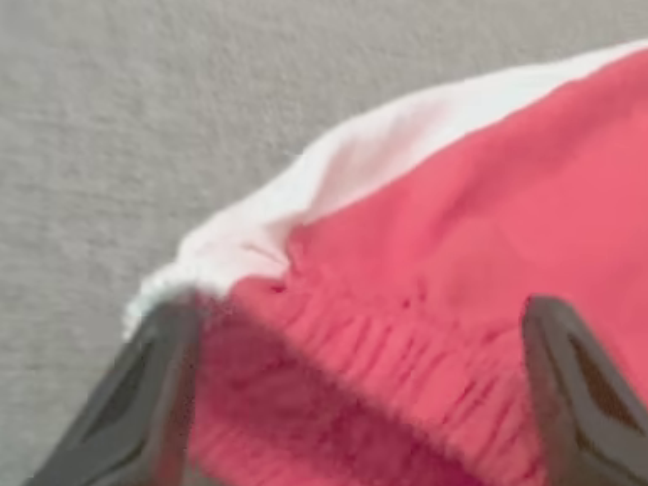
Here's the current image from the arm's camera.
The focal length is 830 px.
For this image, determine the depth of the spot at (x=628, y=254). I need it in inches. around 6.9 inches
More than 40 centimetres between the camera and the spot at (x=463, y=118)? no
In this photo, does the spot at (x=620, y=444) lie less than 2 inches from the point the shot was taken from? no
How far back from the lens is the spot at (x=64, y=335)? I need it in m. around 0.131 metres
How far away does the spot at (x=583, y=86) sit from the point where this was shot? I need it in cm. around 20.6 centimetres
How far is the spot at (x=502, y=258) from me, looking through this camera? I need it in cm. around 16.0 centimetres
